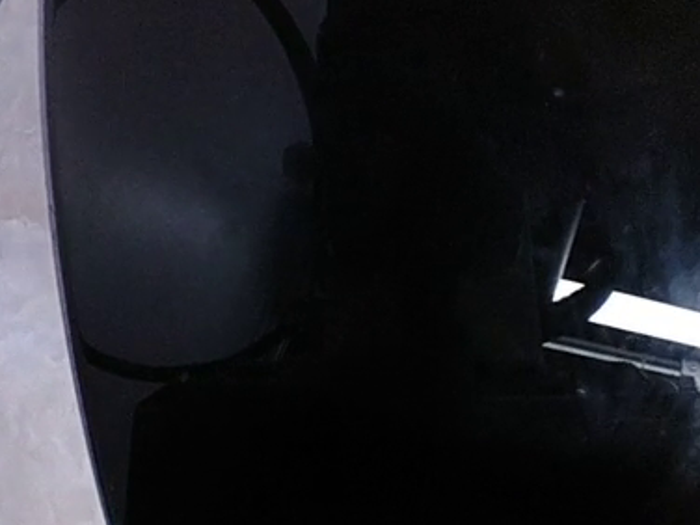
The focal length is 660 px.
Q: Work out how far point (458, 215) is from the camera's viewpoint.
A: Around 5.4 centimetres.
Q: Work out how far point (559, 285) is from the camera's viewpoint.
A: Around 5.4 centimetres.
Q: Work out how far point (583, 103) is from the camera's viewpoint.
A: Around 5.1 centimetres.
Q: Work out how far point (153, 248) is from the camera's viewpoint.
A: Around 5.7 centimetres.
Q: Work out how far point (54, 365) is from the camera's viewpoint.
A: Around 25.4 centimetres.
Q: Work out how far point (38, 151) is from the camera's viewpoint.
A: Around 28.7 centimetres.
